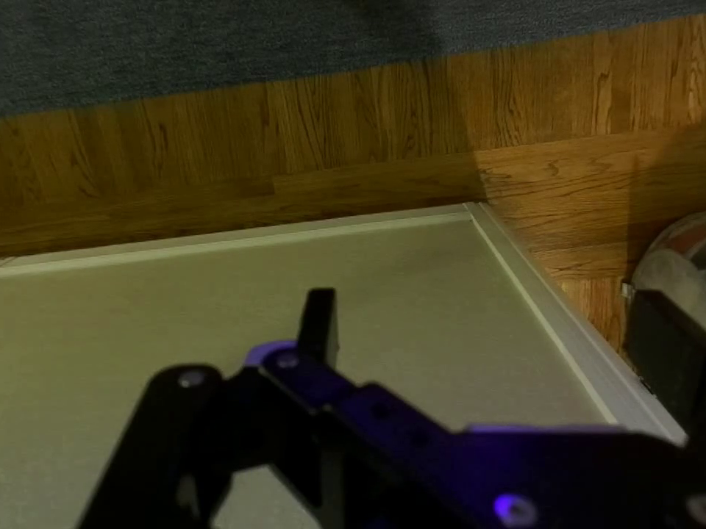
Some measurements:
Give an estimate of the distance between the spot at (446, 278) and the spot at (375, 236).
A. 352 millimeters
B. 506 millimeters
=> A. 352 millimeters
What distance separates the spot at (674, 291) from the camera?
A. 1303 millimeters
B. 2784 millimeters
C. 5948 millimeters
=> A. 1303 millimeters
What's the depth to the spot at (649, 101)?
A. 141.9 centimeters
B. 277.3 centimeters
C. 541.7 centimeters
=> A. 141.9 centimeters
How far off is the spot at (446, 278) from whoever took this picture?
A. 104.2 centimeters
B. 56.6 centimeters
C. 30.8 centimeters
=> A. 104.2 centimeters
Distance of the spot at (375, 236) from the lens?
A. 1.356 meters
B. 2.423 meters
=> A. 1.356 meters
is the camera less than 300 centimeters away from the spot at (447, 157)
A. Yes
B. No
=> A. Yes
